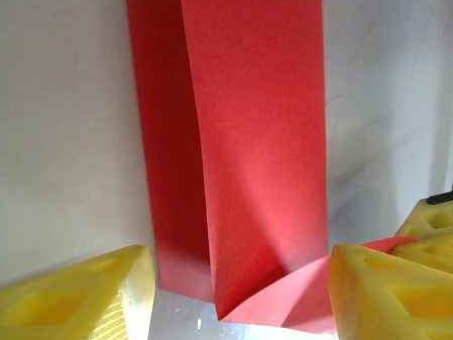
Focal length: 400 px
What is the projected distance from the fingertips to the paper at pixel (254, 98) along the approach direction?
0.045 m

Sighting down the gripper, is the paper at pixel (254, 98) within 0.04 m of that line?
yes

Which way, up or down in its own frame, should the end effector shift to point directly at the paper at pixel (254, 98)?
up

